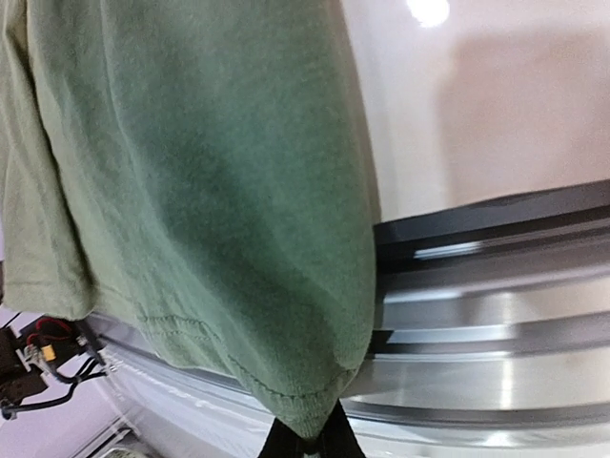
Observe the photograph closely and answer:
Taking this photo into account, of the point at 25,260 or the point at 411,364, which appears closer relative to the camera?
the point at 411,364

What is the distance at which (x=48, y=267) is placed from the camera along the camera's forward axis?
16.4 centimetres

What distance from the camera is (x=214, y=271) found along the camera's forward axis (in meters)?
0.079

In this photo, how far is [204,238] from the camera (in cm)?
7.9

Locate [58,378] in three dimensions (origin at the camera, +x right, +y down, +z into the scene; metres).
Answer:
(-0.263, 0.159, 0.249)

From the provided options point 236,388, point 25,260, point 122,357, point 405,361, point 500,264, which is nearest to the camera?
point 500,264

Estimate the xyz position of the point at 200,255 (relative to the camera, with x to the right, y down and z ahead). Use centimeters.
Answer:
(-2.7, 0.7, 8.0)

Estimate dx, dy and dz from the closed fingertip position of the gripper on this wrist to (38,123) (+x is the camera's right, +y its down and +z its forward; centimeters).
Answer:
(-15.1, -11.1, 3.9)

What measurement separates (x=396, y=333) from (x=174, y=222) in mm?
62

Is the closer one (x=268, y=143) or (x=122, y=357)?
(x=268, y=143)

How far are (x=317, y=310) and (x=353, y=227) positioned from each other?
24 millimetres

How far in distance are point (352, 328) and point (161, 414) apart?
10.47 inches

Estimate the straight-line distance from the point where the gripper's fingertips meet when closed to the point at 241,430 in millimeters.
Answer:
88

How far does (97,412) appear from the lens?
0.451 meters

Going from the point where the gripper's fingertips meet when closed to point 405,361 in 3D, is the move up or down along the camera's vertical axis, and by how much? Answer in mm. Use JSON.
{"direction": "up", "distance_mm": 19}

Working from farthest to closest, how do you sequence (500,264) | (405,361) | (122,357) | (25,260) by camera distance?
(122,357) → (25,260) → (405,361) → (500,264)

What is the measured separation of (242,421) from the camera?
0.466 ft

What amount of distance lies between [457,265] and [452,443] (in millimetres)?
65

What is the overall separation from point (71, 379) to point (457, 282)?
387mm

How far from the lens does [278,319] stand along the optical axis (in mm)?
76

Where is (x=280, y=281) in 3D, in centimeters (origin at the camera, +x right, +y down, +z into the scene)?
(-0.6, 1.3, 7.6)

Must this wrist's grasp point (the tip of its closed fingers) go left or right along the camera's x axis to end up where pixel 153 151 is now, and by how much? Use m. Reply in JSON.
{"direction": "left", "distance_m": 0.041}

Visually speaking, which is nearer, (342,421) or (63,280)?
(342,421)

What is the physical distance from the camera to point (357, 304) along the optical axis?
7.0 centimetres

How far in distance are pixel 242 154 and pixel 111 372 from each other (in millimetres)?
334

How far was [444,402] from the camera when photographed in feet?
0.243

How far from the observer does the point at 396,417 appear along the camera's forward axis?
3.37 inches
